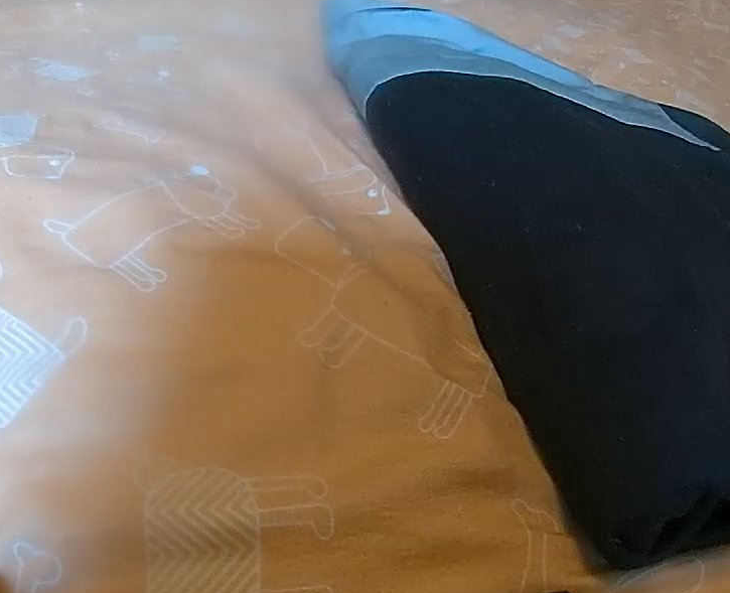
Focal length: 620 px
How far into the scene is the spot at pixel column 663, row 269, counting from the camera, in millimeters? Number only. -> 158
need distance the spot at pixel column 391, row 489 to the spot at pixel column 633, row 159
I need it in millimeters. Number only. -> 179
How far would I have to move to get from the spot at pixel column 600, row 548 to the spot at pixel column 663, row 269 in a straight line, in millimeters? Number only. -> 85
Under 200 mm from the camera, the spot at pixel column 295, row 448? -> yes
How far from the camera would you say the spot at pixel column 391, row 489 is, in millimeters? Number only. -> 107
